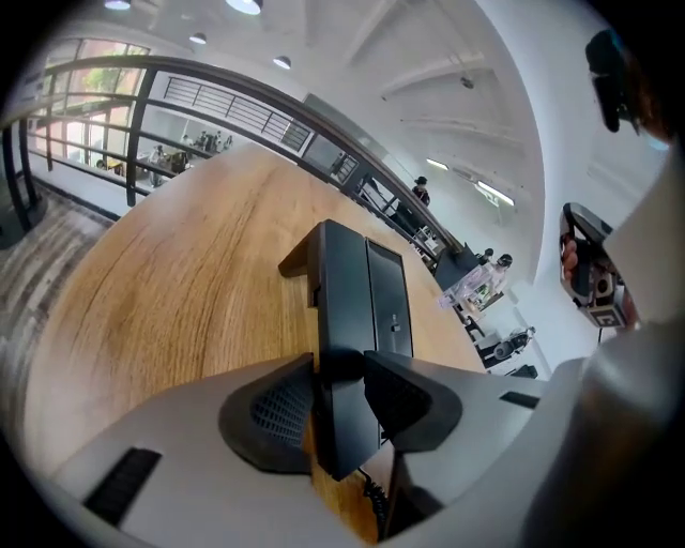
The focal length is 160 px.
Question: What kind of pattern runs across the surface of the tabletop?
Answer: Wood grain

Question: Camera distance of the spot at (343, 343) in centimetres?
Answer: approximately 9.9 cm

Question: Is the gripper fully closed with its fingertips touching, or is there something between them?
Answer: The gripper is not fully closed, as a black object sits between its fingertips.

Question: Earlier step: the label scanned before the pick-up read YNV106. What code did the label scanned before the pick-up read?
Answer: YNV106

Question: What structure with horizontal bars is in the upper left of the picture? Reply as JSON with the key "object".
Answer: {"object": "metal railing"}

